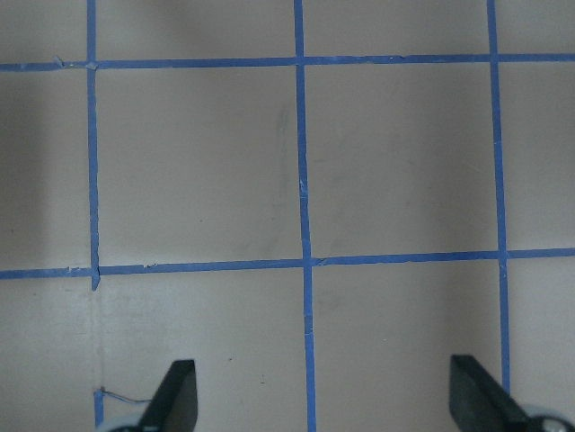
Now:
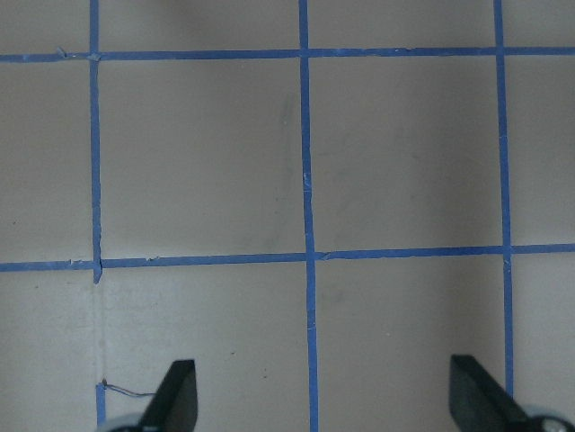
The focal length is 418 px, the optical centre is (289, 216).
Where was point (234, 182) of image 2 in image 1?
[231, 189]
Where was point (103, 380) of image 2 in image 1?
[102, 387]
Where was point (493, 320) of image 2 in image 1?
[489, 325]
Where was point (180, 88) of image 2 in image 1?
[177, 96]
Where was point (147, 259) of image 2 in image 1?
[145, 266]
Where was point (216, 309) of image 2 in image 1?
[214, 315]
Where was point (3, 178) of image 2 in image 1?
[1, 186]
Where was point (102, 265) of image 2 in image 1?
[100, 273]
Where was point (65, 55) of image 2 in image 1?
[62, 64]
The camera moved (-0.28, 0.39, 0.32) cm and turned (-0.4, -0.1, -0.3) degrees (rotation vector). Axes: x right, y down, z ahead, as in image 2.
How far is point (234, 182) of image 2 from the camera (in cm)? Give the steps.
Match in image 1: (231, 189)
Lens distortion: small
With the camera's turn undone = (231, 189) rotated by (0.4, 0.1, 0.3) degrees = (232, 186)
Shift in y = 186 - 182 = 4 px, too small to triangulate
Depth ≈ 48.8 cm
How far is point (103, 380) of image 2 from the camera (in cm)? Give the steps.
Match in image 1: (102, 387)
Lens distortion: small
With the camera's turn undone = (102, 387) rotated by (0.4, 0.1, 0.3) degrees = (103, 382)
Shift in y = 382 - 380 = 2 px, too small to triangulate
Depth ≈ 48.3 cm
